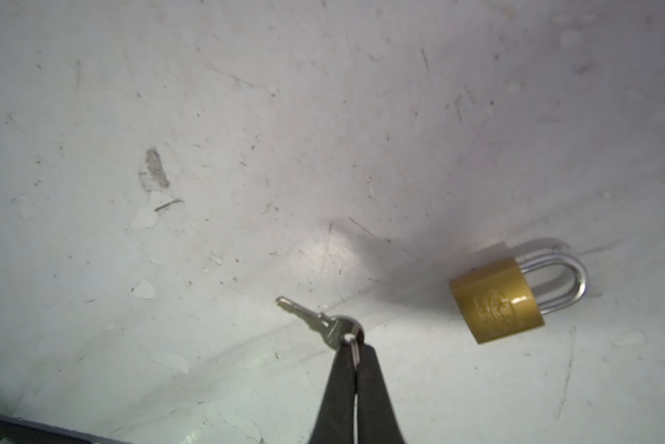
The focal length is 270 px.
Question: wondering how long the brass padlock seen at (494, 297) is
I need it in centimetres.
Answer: roughly 4.4 centimetres

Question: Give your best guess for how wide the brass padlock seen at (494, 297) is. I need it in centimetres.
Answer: roughly 2.4 centimetres

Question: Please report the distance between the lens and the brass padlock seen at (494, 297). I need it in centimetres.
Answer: roughly 9.4 centimetres

